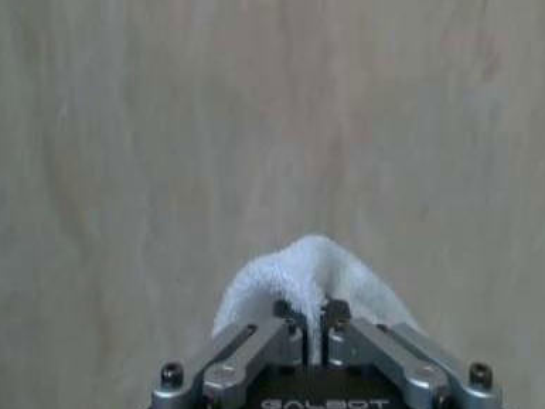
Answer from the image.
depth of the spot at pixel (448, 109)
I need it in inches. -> The camera is 11.5 in from the spot at pixel (448, 109).
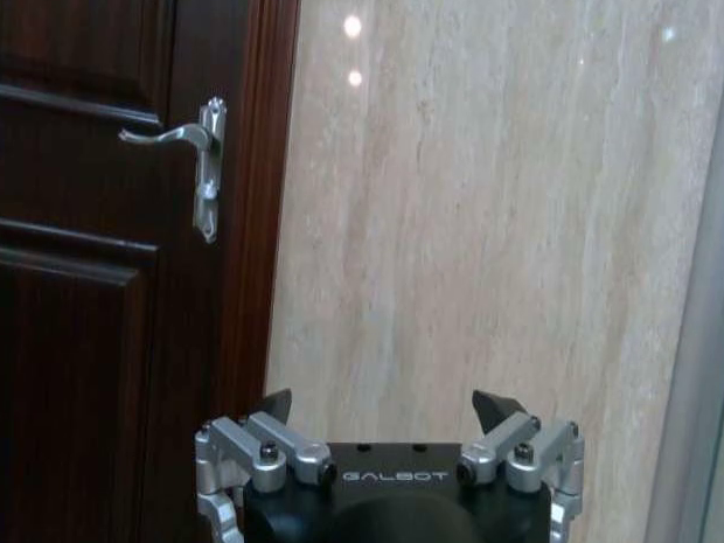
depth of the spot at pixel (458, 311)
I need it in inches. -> The camera is 18.3 in from the spot at pixel (458, 311).
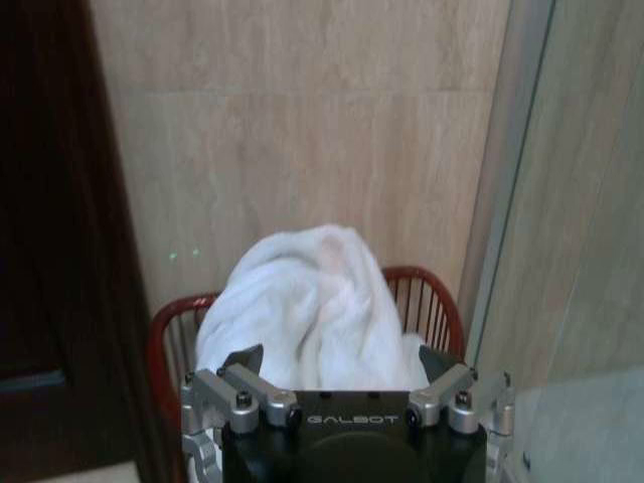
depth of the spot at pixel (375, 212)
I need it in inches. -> The camera is 19.7 in from the spot at pixel (375, 212).
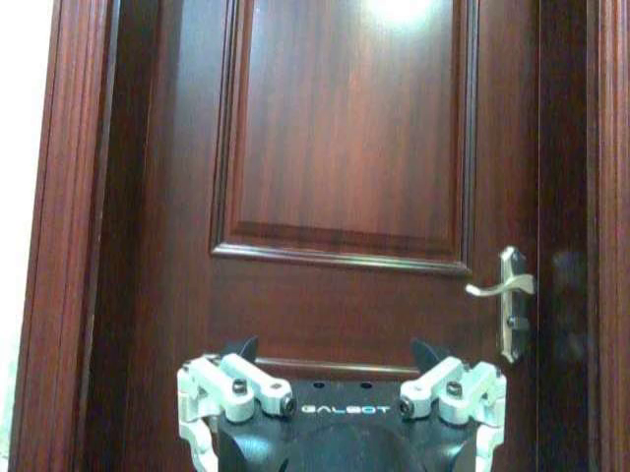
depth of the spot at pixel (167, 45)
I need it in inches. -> The camera is 21.5 in from the spot at pixel (167, 45).
